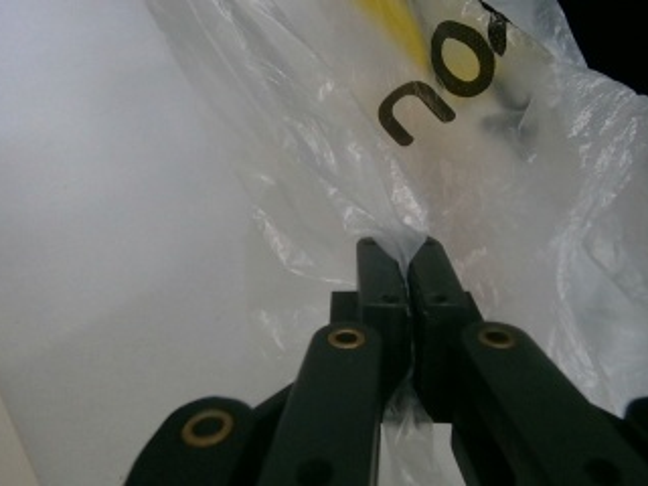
- range to the surface at [108, 367]: 0.16 m.
- measured depth of the surface at [138, 282]: 0.18 m.
- camera range to the surface at [175, 272]: 0.19 m.
